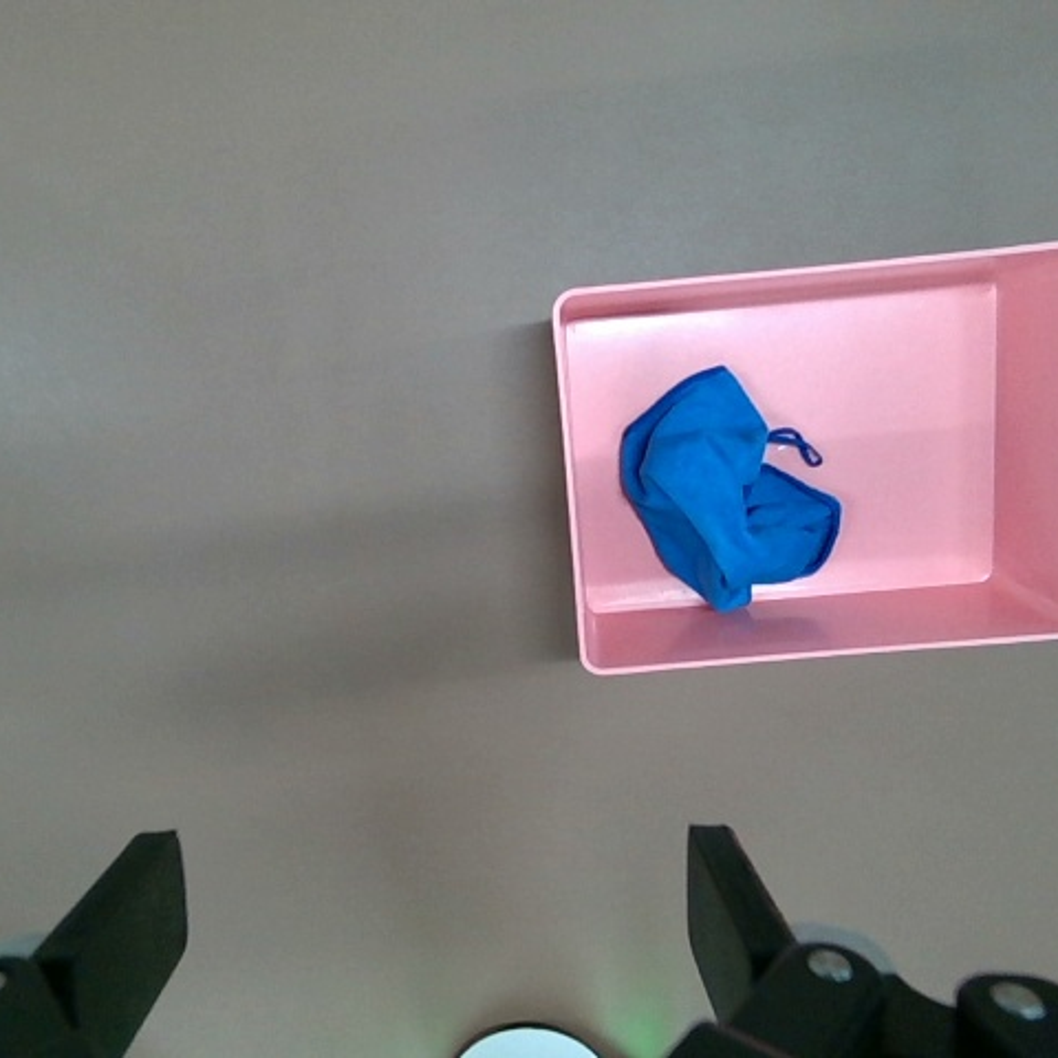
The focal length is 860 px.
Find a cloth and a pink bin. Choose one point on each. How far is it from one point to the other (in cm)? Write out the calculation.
Cloth: at (719, 510), depth ≈ 55.3 cm
Pink bin: at (818, 642), depth ≈ 55.3 cm
Gap across the image ≈ 10.8 cm
Depth gap = 55.3 − 55.3 = 0.0 cm
Total distance = √(gap across the image² + depth gap²) = √(10.8² + 0.0²) = 10.8 cm
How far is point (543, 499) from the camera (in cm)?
62.7
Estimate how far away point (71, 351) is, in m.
0.62
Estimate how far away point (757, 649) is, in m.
0.56
